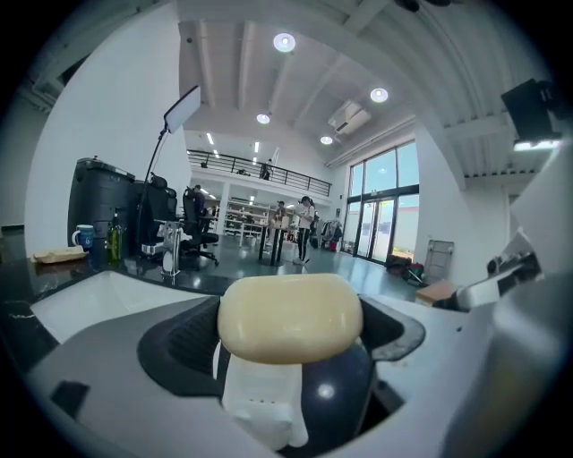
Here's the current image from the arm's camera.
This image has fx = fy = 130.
Question: Let me know whether the spot at (294, 122) is farther from the camera than 300 centimetres. Yes or no?
Answer: Yes.

Question: Work out whether the spot at (227, 183) or the spot at (225, 266) is the more distant one.
Answer: The spot at (227, 183).

Question: Which lies at a shorter distance from the camera: the spot at (325, 148) or the spot at (280, 109)?
Answer: The spot at (280, 109).

Question: At what distance from the camera does the spot at (187, 178) appear?
Answer: 349 centimetres.

Question: So how far is the spot at (244, 254) from the spot at (187, 178)?
Answer: 309 centimetres.

